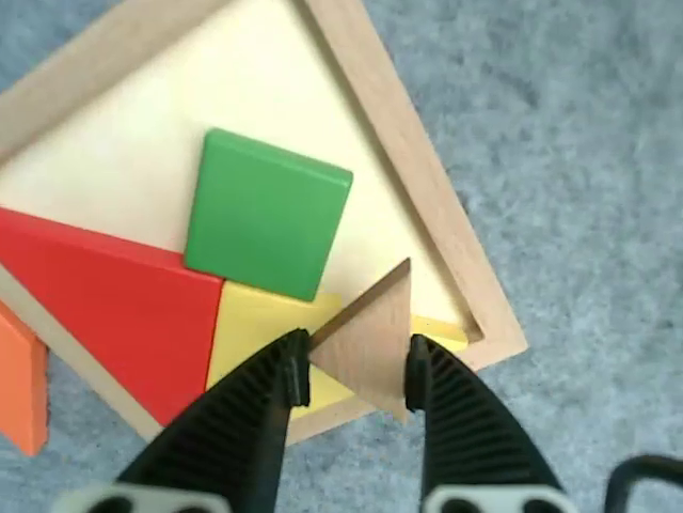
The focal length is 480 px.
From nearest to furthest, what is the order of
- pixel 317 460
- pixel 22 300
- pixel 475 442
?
pixel 475 442
pixel 22 300
pixel 317 460

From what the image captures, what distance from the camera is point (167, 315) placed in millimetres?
131

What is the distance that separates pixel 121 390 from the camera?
0.144 m

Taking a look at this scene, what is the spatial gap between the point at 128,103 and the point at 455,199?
3.13 inches

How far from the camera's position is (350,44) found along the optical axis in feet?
0.329

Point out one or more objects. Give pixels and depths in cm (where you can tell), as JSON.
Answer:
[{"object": "green square", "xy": [268, 214], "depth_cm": 11.7}, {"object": "yellow triangle", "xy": [251, 337], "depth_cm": 13.3}, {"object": "square wooden tray", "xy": [427, 182], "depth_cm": 11.3}, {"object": "small unpainted wooden triangle", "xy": [368, 342]}, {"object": "large red triangle", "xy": [118, 300], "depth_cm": 12.9}]

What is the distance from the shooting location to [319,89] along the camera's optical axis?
0.110 meters

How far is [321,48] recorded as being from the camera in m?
0.106

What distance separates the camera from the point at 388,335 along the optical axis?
4.20 inches

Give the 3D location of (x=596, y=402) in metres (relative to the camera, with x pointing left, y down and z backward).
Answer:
(-0.076, 0.046, -0.151)

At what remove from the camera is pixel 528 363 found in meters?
0.146

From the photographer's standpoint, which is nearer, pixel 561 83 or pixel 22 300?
pixel 561 83

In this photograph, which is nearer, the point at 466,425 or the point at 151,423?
the point at 466,425

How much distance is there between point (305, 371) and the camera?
0.371 feet

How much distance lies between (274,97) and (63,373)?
11.2 centimetres

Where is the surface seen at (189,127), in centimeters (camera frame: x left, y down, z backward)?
(3.9, -3.1, -11.5)

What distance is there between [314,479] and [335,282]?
0.082 m

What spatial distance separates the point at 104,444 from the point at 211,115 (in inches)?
4.83
